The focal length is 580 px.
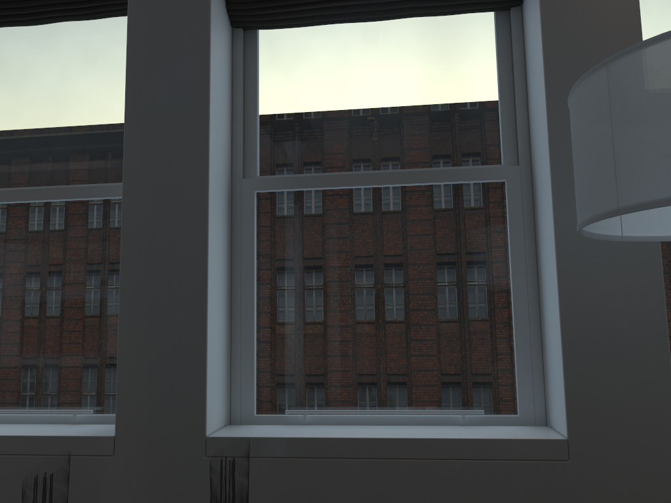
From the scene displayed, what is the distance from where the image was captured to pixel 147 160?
8.44 ft

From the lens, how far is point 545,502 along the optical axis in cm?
221

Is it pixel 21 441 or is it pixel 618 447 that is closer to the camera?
pixel 618 447

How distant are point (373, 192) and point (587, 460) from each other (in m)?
1.44

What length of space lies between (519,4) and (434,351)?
5.59ft

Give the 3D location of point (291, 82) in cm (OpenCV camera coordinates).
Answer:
(-22, -86, 293)

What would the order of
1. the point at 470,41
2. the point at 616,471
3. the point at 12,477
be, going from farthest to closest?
the point at 470,41, the point at 12,477, the point at 616,471

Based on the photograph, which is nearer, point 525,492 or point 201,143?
point 525,492

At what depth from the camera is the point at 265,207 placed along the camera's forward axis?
2831 millimetres

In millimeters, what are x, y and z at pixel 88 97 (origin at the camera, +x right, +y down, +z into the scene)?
(-1299, -813, 3060)

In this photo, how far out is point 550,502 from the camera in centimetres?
221

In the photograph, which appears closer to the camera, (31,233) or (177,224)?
(177,224)

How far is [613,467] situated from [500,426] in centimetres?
47

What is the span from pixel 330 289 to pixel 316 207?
1.32 feet

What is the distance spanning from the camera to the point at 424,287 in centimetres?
269

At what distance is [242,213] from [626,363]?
1791mm

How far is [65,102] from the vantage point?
3072 millimetres

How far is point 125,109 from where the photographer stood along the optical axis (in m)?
2.62

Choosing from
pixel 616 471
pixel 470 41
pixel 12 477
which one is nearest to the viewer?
pixel 616 471

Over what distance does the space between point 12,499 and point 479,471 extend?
6.39 feet

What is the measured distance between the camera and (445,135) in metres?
2.80

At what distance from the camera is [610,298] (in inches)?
89.3

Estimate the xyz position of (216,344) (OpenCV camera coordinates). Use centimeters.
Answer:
(-52, 41, 256)
